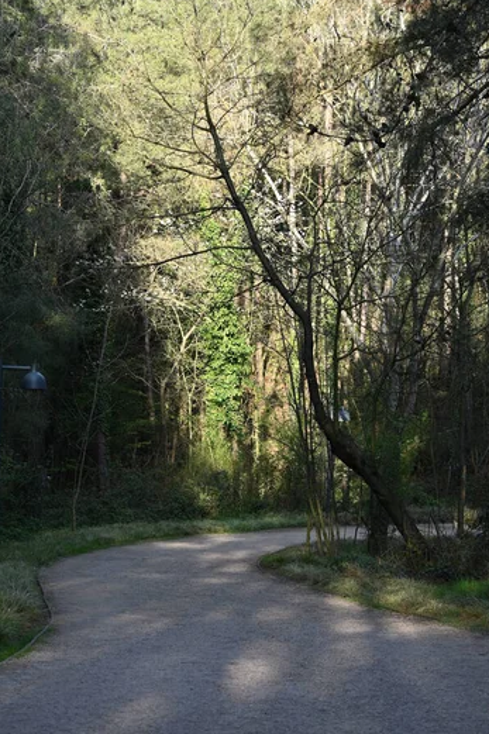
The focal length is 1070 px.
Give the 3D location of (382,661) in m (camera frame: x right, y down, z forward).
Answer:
(1.04, 2.22, 8.14)

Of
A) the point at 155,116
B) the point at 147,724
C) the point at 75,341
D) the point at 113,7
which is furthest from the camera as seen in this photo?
the point at 113,7

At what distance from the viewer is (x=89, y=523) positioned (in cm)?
2483

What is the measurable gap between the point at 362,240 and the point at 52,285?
44.6 ft

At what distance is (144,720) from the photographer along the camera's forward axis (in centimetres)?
616

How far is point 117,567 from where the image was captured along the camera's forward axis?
1588 cm

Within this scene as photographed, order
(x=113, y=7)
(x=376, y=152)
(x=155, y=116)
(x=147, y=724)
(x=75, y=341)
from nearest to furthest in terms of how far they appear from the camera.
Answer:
1. (x=147, y=724)
2. (x=376, y=152)
3. (x=155, y=116)
4. (x=75, y=341)
5. (x=113, y=7)

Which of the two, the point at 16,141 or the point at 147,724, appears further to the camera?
the point at 16,141

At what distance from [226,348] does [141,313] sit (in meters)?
2.72

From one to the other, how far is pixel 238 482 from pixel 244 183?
8.89m

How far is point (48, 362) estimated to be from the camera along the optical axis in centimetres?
2319

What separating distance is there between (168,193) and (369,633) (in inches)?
781

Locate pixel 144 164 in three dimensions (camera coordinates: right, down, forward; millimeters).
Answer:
(-2594, -5261, 27745)

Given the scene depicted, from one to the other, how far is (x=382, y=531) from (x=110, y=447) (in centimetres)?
1627

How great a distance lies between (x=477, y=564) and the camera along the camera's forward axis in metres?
13.2

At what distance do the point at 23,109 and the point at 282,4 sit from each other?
6379 mm

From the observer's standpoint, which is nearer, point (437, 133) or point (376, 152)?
point (437, 133)

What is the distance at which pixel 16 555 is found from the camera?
16.9m

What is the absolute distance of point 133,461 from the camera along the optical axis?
29927 millimetres

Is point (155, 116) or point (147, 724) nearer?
point (147, 724)

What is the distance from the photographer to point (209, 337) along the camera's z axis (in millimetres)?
28279

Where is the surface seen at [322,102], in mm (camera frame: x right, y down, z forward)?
(1022, -3494, 14124)

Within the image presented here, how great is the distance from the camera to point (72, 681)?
7.38 meters
